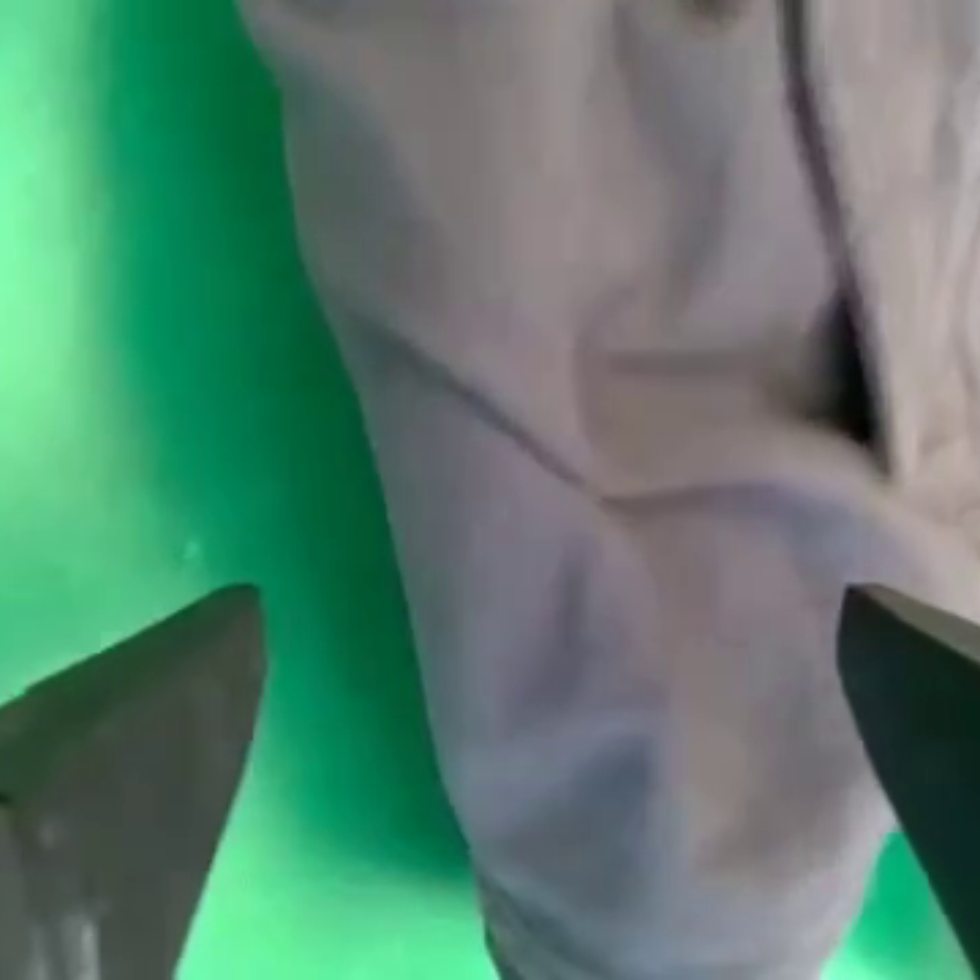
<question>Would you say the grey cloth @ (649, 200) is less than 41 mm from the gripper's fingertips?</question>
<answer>No.</answer>
